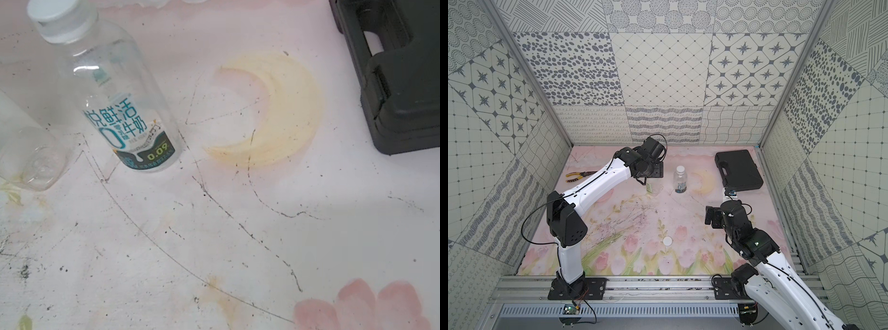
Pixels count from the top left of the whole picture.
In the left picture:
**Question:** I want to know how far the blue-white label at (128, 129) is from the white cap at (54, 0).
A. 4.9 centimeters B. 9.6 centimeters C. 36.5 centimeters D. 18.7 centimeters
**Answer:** B.

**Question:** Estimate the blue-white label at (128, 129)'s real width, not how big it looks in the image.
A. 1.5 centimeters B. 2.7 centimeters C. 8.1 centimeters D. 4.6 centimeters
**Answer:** D.

